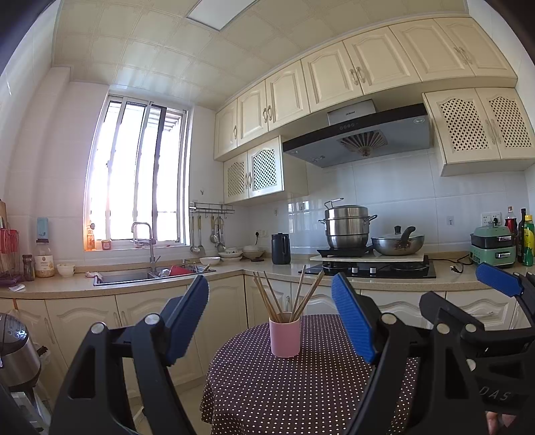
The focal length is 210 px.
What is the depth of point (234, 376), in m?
0.38
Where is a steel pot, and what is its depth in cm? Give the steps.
Pixel: (348, 226)
Opposite edges: (336, 249), (352, 204)
Size in the image = sqrt((352 - 336)^2 + (249 - 204)^2) = 48 px
Actual size ≈ 27.7 cm
Distance = focal length * actual size / size in the image = 210 * 27.7 / 48 = 121.2 cm
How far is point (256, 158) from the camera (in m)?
1.71
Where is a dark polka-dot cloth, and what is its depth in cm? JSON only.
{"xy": [301, 388], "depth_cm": 33.2}
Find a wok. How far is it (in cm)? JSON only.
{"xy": [398, 244], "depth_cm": 85.7}
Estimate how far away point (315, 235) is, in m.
1.71
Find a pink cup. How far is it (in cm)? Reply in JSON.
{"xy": [285, 338], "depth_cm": 47.0}
